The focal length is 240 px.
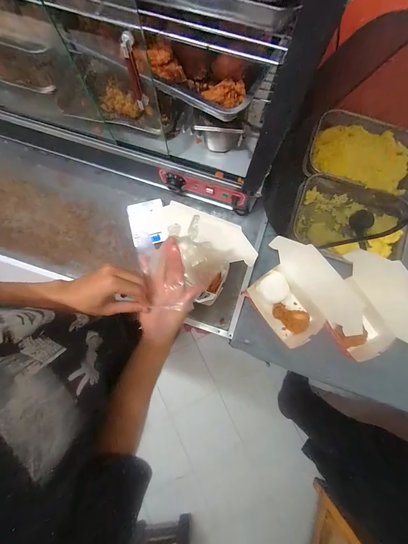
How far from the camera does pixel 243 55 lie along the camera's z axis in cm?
32.3

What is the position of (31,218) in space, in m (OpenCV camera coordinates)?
(-0.501, -0.154, 0.695)

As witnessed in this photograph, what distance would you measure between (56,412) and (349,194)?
78.8cm

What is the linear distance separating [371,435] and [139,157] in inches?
53.23

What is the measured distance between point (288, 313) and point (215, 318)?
19.1cm

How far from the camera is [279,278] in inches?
24.29

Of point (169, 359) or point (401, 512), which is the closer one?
point (401, 512)

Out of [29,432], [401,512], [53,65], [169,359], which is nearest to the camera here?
[29,432]

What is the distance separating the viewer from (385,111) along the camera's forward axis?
0.656m

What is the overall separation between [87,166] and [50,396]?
2.239 ft

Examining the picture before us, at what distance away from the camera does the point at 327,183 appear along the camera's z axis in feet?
2.174

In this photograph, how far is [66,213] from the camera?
27.77 inches

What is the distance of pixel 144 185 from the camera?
0.702 meters

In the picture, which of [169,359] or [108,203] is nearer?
[108,203]

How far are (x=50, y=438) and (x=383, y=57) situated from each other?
2.990 ft

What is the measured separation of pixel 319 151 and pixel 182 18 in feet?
1.605

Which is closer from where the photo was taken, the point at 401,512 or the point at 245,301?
the point at 245,301

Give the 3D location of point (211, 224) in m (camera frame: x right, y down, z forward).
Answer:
(0.016, -0.107, 0.541)

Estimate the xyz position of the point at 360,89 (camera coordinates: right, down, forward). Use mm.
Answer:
(410, -478, 626)

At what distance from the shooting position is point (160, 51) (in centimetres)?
41.0

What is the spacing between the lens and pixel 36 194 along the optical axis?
713 mm

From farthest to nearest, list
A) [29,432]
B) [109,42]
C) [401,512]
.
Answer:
[401,512] → [109,42] → [29,432]

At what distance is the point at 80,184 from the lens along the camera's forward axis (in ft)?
2.375
